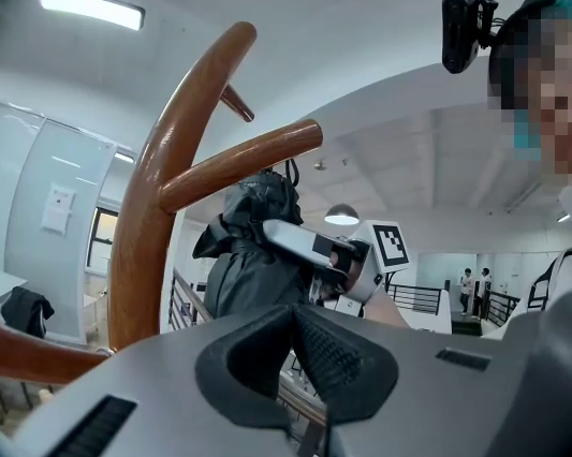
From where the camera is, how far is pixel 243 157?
0.09 m

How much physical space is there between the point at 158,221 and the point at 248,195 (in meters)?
0.10

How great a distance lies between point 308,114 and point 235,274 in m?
0.81

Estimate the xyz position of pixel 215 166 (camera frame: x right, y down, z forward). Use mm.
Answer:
(-42, -37, 88)

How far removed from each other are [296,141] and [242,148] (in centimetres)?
3.3

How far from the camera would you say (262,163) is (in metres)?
0.09

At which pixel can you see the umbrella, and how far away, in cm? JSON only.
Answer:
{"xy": [249, 255], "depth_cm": 15.8}

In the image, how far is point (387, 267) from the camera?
159 mm

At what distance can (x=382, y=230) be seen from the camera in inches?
7.19

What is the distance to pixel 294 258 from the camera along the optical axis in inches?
6.24

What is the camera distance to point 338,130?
74.3cm

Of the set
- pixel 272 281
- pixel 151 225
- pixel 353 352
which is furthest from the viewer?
pixel 272 281

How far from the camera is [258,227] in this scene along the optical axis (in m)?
0.16

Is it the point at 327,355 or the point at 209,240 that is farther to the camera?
the point at 209,240

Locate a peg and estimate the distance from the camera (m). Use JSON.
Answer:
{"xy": [238, 159], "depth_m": 0.088}

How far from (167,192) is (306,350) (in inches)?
5.23

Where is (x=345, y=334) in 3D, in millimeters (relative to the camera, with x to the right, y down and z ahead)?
(28, 51, 67)

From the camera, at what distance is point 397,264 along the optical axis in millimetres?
165

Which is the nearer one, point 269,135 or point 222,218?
point 269,135
